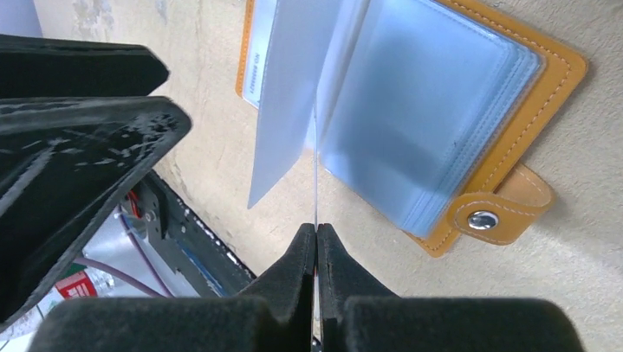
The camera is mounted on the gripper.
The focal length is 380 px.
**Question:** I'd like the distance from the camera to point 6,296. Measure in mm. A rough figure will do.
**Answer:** 110

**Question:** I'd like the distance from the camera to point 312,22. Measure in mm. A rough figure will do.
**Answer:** 151

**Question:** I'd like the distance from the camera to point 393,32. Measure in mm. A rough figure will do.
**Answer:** 147

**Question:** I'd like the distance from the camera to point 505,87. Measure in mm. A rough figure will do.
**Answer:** 126

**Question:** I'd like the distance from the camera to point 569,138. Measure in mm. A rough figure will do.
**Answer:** 125

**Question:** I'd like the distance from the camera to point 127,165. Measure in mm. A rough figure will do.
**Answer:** 113

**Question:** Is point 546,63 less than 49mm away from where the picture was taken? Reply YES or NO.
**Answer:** NO.

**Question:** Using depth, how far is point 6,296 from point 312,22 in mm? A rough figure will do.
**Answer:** 138

